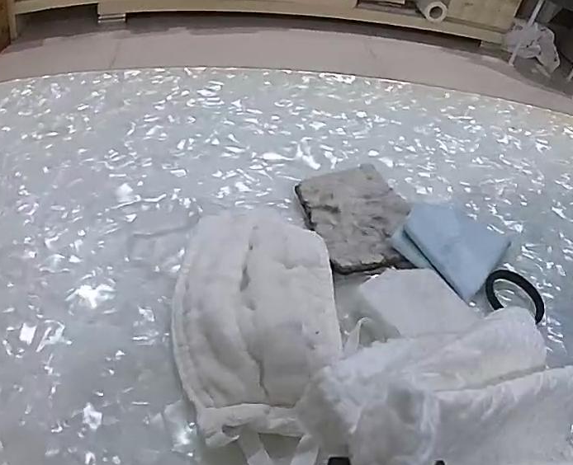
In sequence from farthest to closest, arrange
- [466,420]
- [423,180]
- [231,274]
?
1. [423,180]
2. [231,274]
3. [466,420]

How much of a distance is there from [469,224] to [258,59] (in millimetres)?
1108

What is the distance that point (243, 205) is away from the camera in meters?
0.358

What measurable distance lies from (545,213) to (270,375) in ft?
0.969

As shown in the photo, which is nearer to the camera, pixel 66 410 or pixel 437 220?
pixel 66 410

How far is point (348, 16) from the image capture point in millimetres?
1549

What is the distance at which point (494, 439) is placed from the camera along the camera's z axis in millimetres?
106

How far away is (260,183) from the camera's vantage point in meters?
0.376

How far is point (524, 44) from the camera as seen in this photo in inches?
65.45

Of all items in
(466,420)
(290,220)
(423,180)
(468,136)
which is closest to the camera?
(466,420)

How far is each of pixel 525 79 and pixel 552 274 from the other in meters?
1.508

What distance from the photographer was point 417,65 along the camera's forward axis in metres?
1.482

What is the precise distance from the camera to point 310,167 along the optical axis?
396 mm

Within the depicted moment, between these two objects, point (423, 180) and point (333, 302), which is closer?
point (333, 302)

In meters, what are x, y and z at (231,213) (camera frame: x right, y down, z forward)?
(-0.038, -0.014, 0.346)

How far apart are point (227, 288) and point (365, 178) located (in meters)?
0.148

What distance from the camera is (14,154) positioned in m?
0.375

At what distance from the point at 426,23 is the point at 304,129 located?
1385 mm

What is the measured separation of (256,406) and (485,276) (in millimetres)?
186

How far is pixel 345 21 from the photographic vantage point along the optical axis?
63.49 inches

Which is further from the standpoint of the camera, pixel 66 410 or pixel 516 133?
pixel 516 133

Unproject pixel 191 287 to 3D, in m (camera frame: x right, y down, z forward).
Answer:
(-0.056, 0.031, 0.294)

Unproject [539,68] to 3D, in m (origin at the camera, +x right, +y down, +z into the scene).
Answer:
(0.923, -0.680, 1.710)
